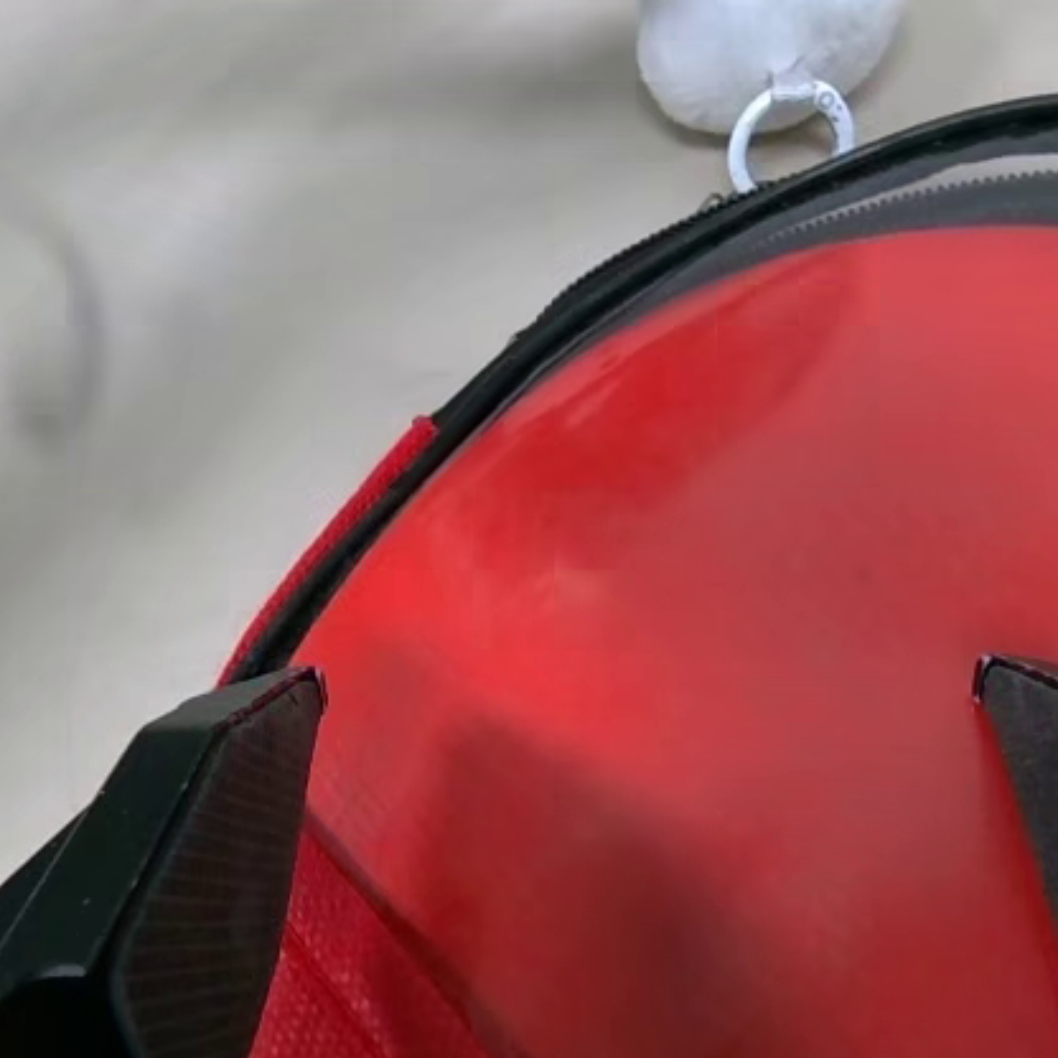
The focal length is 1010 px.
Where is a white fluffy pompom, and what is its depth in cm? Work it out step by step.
Pixel: (840, 39)
Opposite edges: (639, 67), (873, 67)
Size in pixels = 873 − 639 = 234 px
Physical size ≈ 4.7 cm
Distance from the camera = focal length × physical size / size in pixels = 1010 × 4.7 / 234 = 20.3 cm
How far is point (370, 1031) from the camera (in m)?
0.10
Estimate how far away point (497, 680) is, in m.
0.12
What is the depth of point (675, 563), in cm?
12.5
